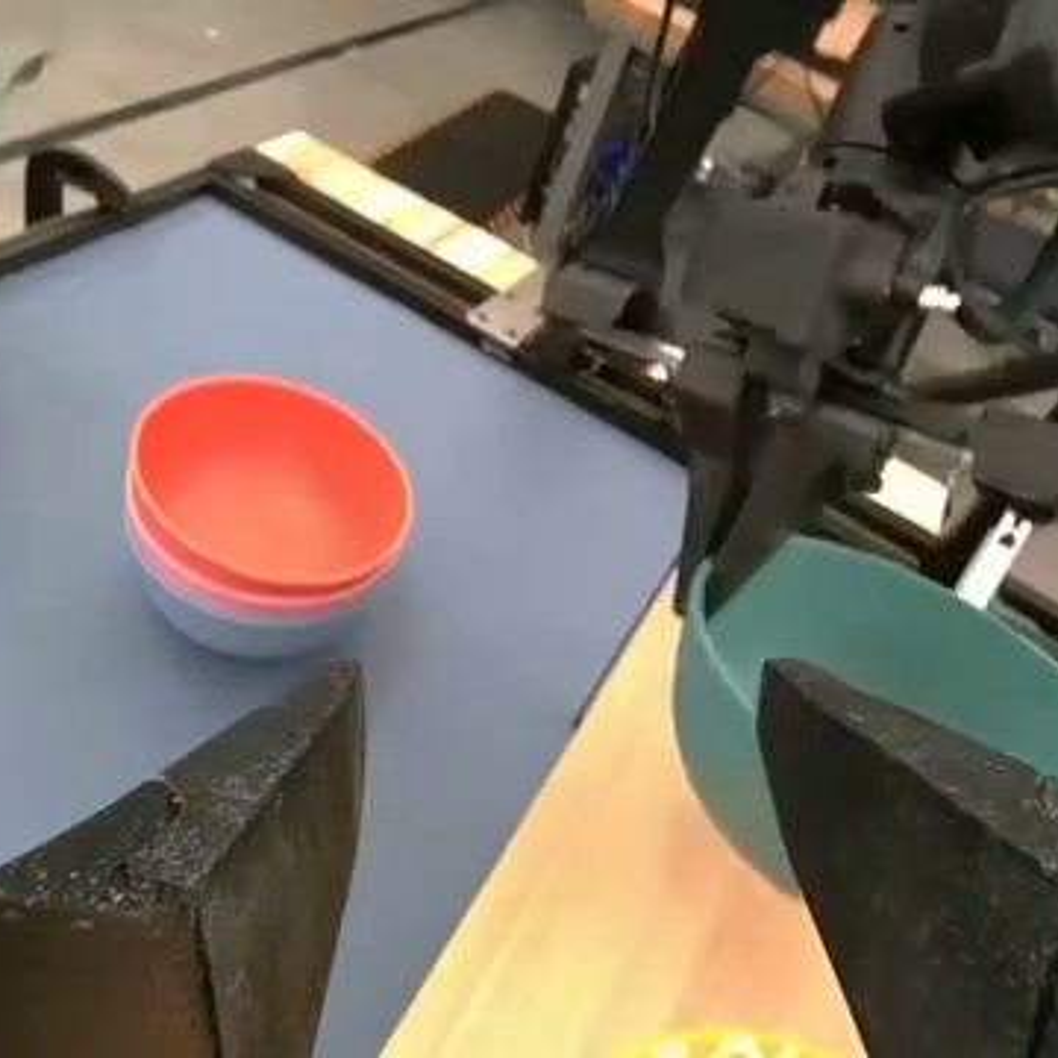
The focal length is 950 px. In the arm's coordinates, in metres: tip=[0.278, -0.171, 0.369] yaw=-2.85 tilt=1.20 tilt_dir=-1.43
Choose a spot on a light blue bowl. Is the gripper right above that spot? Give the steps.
Light blue bowl: at (245, 636)
Spot straight below the gripper: below the image
Offset right in the image ≈ -0.023 m
Offset up in the image ≈ 0.268 m
Image right, in the arm's axes = (cos(yaw), sin(yaw)) = (cos(-2.85), sin(-2.85)) = (-0.958, -0.287)
Image up, in the arm's axes = (-sin(yaw), cos(yaw)) = (0.287, -0.958)
Move = offset right × image right + offset up × image up = -0.023 × (-0.958, -0.287) + 0.268 × (0.287, -0.958) = (0.099, -0.250) m
Goal = tip + move = (0.278, -0.171) + (0.099, -0.250) = (0.377, -0.421) m
Length of the move = √(0.099² + (-0.250)²) = 0.269 m
Lined up (within 0.02 m)? 0.269 ≥ 0.02, so no
